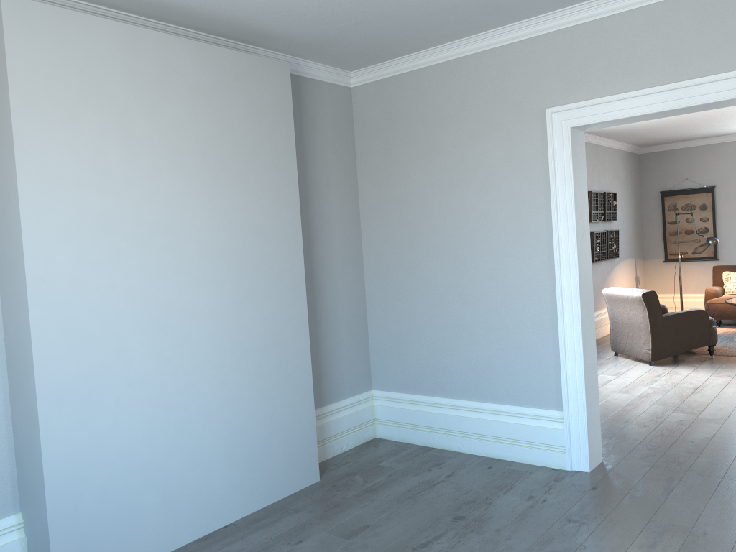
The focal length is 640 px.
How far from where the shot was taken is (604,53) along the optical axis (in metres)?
3.62

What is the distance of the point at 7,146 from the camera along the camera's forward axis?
270 centimetres

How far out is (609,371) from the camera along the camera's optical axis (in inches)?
258

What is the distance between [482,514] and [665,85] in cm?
247

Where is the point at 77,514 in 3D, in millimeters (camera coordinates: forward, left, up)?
(2820, 1286, -1076)

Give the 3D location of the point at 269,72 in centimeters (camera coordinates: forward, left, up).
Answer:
(379, 58, 119)

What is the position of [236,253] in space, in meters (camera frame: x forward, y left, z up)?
(3.55, 0.73, 0.10)

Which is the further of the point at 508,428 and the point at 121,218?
the point at 508,428

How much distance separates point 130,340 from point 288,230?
47.2 inches

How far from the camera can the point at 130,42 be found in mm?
3088

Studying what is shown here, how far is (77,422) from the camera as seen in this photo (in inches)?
112

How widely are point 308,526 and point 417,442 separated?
1.42 m

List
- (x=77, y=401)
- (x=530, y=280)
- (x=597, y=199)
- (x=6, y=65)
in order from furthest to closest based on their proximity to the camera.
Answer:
(x=597, y=199)
(x=530, y=280)
(x=77, y=401)
(x=6, y=65)

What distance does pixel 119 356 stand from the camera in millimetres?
2996

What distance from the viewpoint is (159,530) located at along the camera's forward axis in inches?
123

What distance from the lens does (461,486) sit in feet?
12.4

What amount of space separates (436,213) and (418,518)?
2.01 m

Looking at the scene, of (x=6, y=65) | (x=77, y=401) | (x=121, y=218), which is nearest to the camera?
(x=6, y=65)

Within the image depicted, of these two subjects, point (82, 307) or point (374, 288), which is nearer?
point (82, 307)

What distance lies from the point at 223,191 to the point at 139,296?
0.77 m

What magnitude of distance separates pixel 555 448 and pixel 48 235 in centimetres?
307

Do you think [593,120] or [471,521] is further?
[593,120]

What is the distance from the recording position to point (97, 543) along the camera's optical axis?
9.47 ft
